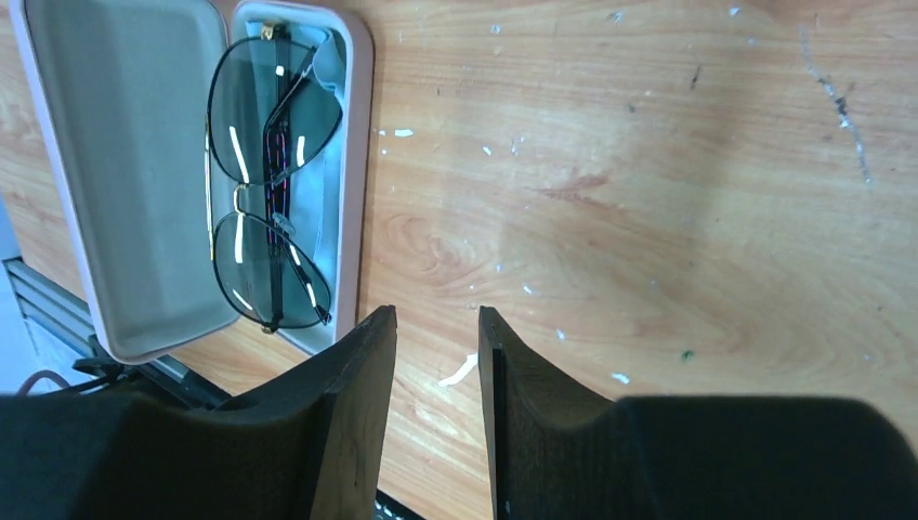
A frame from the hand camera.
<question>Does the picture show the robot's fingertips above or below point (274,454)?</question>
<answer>In the picture, the robot's fingertips are above point (274,454).</answer>
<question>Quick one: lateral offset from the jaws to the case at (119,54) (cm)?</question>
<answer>Close to 12.6 centimetres to the left.</answer>
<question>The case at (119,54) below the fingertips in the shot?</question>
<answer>No.</answer>
